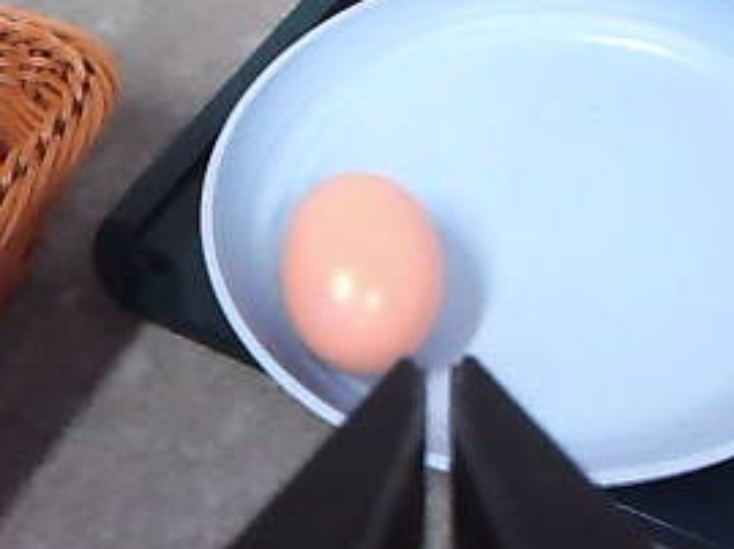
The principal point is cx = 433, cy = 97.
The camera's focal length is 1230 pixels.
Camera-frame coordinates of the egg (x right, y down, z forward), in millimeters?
(-17, 42, 311)

